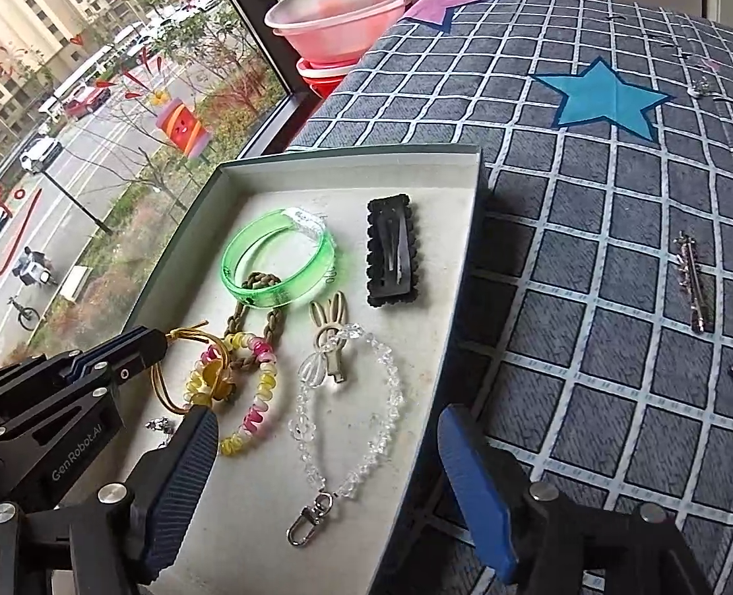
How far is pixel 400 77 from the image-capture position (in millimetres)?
355

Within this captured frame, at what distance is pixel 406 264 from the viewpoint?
224 mm

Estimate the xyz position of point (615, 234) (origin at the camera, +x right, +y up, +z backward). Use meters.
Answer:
(0.145, 0.037, -0.202)

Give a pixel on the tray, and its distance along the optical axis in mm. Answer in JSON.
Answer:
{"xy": [437, 281], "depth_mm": 221}

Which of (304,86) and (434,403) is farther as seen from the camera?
(304,86)

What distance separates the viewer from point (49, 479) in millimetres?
96

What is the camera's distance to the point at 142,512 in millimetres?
64

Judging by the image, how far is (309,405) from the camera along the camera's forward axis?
20.4 cm

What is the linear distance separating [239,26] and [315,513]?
1238 millimetres

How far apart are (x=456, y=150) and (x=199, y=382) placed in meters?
0.209

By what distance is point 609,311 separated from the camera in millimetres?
181

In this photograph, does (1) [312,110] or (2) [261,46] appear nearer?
(2) [261,46]

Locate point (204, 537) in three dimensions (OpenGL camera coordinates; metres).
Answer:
(-0.086, -0.131, -0.180)

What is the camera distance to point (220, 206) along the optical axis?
308mm

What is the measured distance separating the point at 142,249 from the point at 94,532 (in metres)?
0.975

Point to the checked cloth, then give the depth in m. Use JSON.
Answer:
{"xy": [602, 268], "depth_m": 0.195}

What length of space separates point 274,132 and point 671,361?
1155 mm

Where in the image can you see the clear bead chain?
(344, 420)

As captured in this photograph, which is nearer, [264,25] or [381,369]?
[381,369]

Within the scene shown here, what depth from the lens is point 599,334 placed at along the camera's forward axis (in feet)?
0.583
